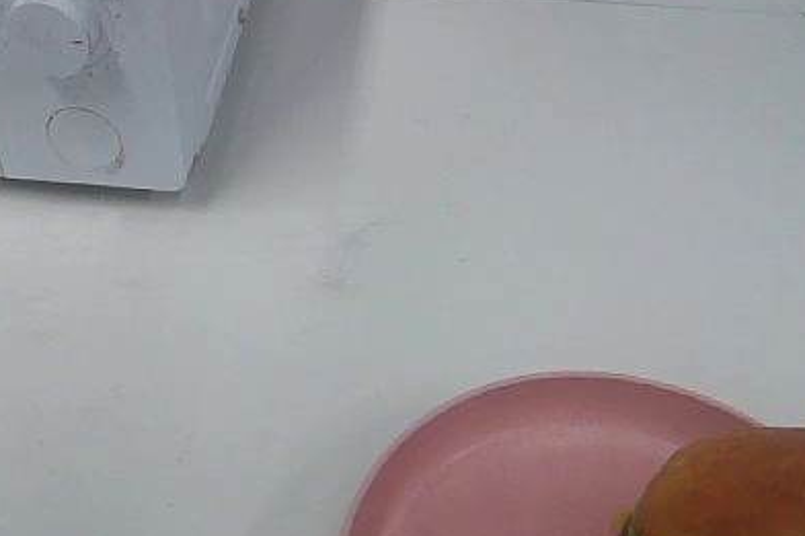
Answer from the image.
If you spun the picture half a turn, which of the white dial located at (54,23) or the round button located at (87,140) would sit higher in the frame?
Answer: the round button
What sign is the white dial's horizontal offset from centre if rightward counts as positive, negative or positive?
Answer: negative
